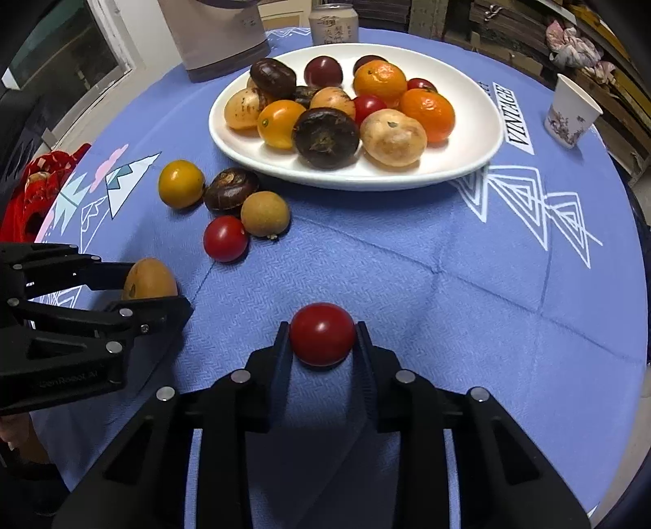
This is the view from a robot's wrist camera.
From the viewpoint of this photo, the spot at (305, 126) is 13.5cm away.
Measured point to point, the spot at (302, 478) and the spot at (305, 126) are 20.1cm apart.
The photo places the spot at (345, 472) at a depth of 9.8cm.
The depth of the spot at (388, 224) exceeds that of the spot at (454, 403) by 8.6cm.
